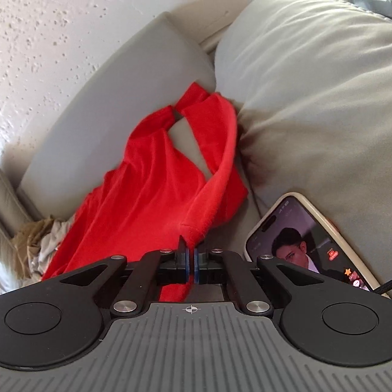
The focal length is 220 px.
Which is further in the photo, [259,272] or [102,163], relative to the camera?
[102,163]

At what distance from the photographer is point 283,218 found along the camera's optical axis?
7.48 inches

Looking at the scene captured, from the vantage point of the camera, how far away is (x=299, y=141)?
0.191 metres

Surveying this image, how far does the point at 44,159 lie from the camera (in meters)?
0.644

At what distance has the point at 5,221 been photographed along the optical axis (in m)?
0.698

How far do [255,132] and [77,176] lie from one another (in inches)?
23.29

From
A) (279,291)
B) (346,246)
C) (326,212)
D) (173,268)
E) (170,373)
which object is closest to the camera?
(170,373)

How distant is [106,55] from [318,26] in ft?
1.903

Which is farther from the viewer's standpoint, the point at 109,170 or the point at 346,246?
the point at 109,170

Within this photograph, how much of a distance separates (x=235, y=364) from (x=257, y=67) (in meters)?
0.336

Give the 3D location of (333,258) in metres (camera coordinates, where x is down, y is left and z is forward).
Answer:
(0.047, -0.101, 0.140)

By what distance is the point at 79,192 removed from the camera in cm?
67.6

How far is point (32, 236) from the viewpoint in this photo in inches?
24.44

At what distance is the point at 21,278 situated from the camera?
0.649 metres

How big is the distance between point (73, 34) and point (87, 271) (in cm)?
70.7

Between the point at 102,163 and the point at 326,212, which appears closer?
the point at 326,212

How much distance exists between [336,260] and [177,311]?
0.135 meters

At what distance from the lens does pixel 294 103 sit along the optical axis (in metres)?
0.206

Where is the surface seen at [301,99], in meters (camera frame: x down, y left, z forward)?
(-0.099, -0.109, 0.199)

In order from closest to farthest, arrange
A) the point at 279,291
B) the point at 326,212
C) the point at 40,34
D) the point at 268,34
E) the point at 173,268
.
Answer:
1. the point at 279,291
2. the point at 173,268
3. the point at 326,212
4. the point at 268,34
5. the point at 40,34

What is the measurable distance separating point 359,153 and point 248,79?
0.710 feet

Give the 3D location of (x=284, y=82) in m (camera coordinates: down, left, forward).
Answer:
(-0.131, -0.103, 0.222)

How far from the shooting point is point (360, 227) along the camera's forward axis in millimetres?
127
